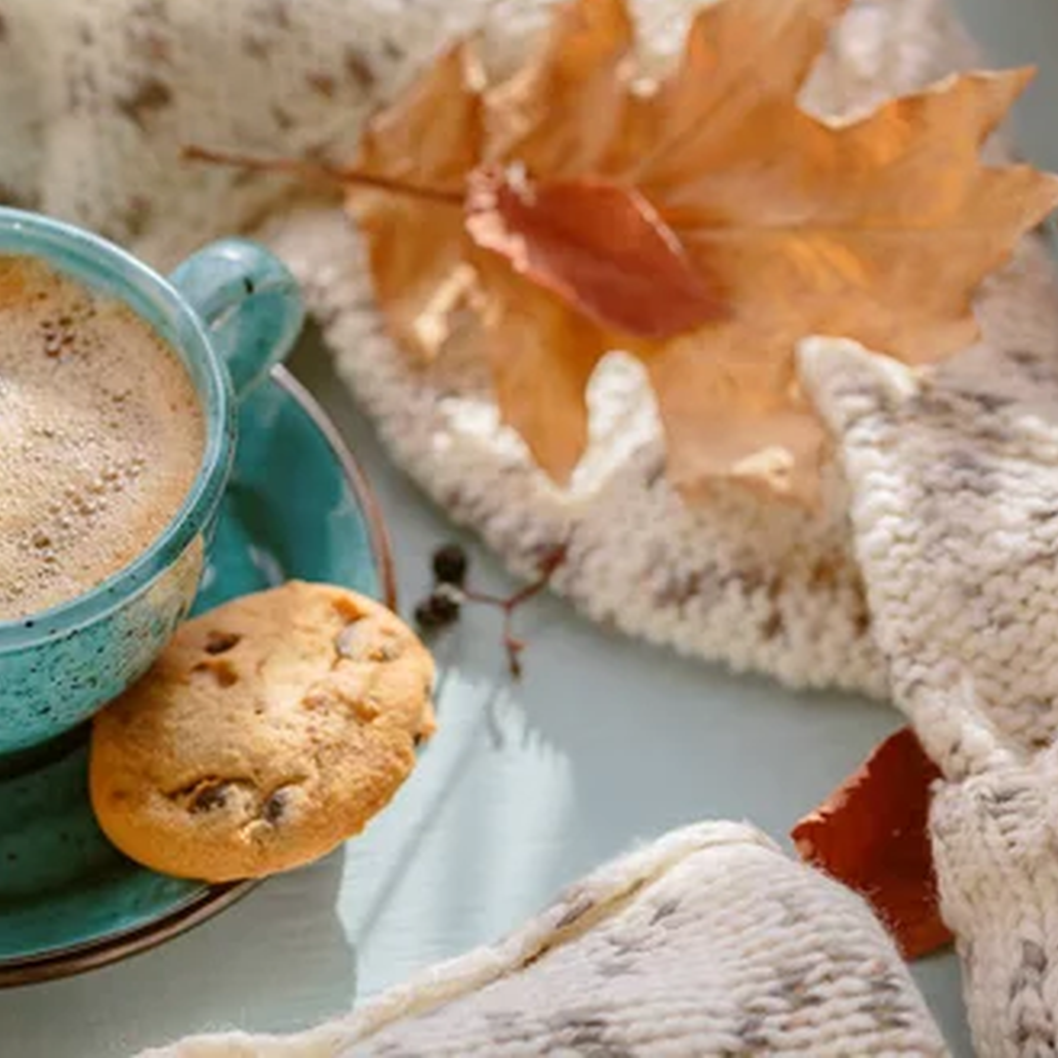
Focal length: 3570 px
- How long is the leaf stem at (319, 175)? Answer in centimeters. A rough figure will do. Return JSON.
- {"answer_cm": 5}
- What's the 3D distance the leaf stem at (319, 175) to the dried leaf fragment at (686, 220)? Answer in centimeters. A rough figure will do. Return JSON.
- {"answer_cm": 7}
- Is the chocolate chip cookie at (262, 734) more than 4 centimeters wide, edge to edge? Return JSON.
- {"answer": true}
- Give the depth of the leaf stem at (319, 175) relative to the camera. Answer in centimeters. A rough figure will do. Return JSON.
- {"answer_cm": 63}
